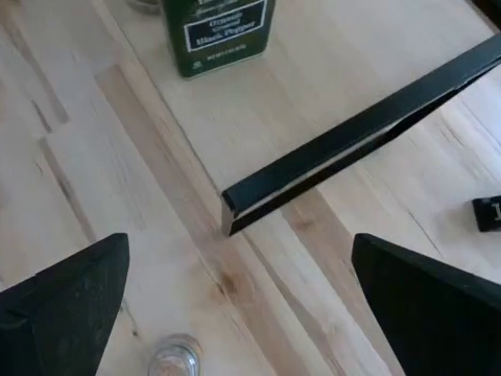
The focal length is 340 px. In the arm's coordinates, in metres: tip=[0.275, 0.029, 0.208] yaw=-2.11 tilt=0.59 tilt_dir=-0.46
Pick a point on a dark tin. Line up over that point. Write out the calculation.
Dark tin: at (218, 30)
Where the gripper would land: (234, 260)
Gap right in the picture ≈ -0.009 m
Gap up in the picture ≈ 0.112 m
Picture right, in the arm's axes = (cos(yaw), sin(yaw)) = (cos(-2.11), sin(-2.11)) = (-0.513, -0.858)
Picture up, in the arm's axes = (-sin(yaw), cos(yaw)) = (0.858, -0.513)
Move = gap right * picture right + gap up * picture up = -0.009 * (-0.513, -0.858) + 0.112 * (0.858, -0.513) = (0.101, -0.050) m
Target = tip + move = (0.275, 0.029) + (0.101, -0.050) = (0.376, -0.021) m
Distance to move = sqrt(0.101^2 + (-0.050)^2) = 0.113 m
Lined up to begin with (within 0.02 m)? 0.113 >= 0.02, so no
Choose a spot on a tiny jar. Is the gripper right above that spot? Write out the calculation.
Tiny jar: at (173, 358)
Where the gripper would land: (234, 260)
Gap right in the picture ≈ -0.049 m
Gap up in the picture ≈ -0.076 m
Picture right, in the arm's axes = (cos(yaw), sin(yaw)) = (cos(-2.11), sin(-2.11)) = (-0.513, -0.858)
Picture up, in the arm's axes = (-sin(yaw), cos(yaw)) = (0.858, -0.513)
Move = gap right * picture right + gap up * picture up = -0.049 * (-0.513, -0.858) + (-0.076) * (0.858, -0.513) = (-0.040, 0.081) m
Target = tip + move = (0.275, 0.029) + (-0.040, 0.081) = (0.235, 0.110) m
Distance to move = sqrt((-0.040)^2 + 0.081^2) = 0.090 m
Lined up (within 0.02 m)? 0.090 >= 0.02, so no
